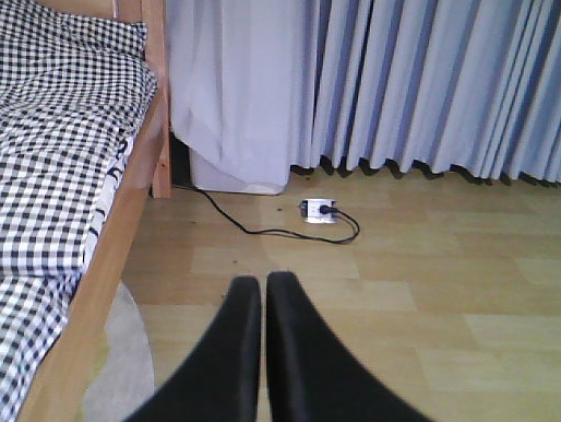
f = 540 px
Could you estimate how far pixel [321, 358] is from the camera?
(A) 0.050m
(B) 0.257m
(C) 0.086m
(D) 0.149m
C
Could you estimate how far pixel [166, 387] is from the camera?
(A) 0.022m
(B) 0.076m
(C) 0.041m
B
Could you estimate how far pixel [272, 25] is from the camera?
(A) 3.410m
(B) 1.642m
B
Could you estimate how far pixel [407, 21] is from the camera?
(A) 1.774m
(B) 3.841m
A
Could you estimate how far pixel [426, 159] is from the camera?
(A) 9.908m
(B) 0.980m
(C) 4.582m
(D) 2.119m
D
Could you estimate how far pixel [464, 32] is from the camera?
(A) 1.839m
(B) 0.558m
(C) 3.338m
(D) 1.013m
A
